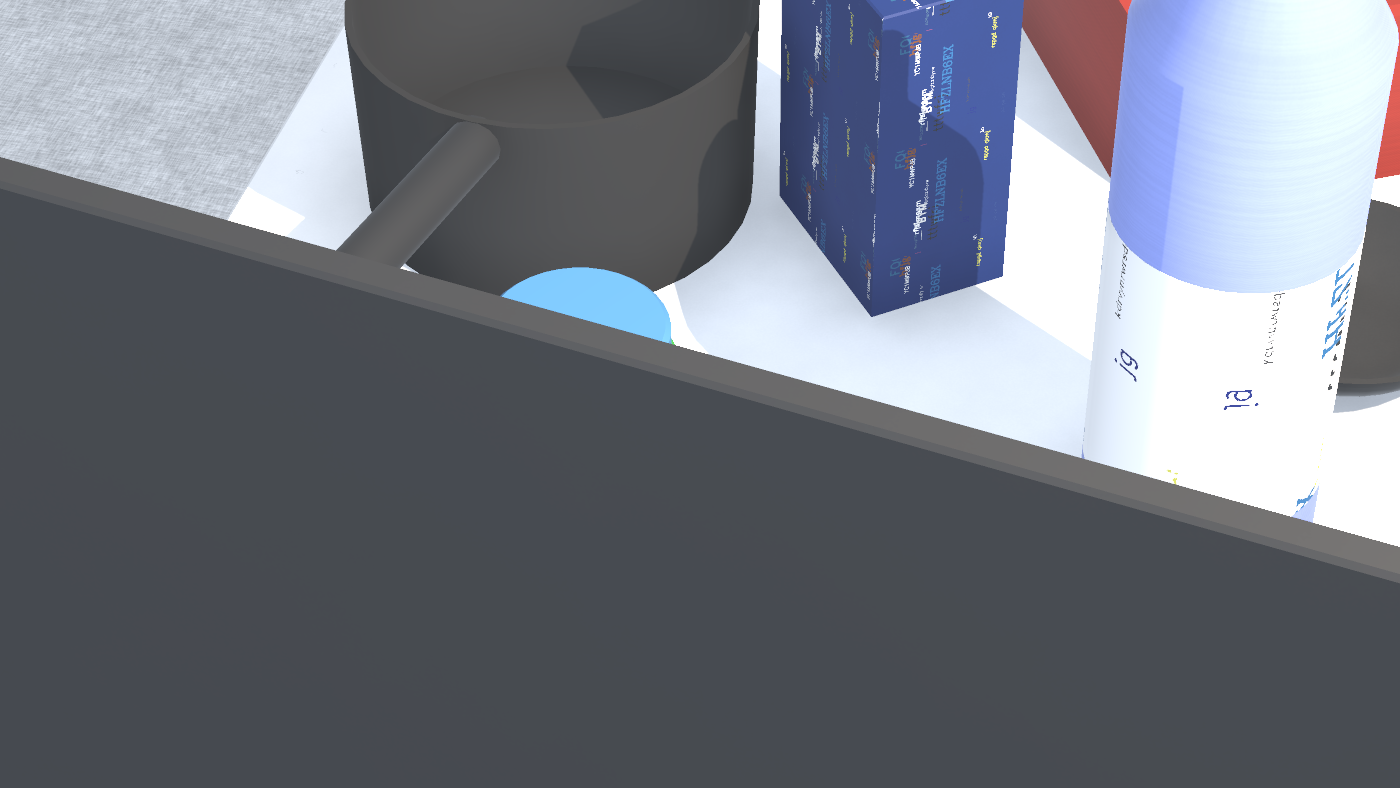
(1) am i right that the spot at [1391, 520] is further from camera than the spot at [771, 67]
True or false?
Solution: false
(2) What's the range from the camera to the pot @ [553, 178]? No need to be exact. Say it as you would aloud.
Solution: four feet
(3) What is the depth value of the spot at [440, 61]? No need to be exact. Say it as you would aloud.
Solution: four feet
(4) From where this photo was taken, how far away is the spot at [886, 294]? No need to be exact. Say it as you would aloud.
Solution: four feet
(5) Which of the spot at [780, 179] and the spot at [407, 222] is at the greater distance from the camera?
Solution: the spot at [780, 179]
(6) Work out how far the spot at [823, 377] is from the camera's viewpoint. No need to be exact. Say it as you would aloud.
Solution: four feet
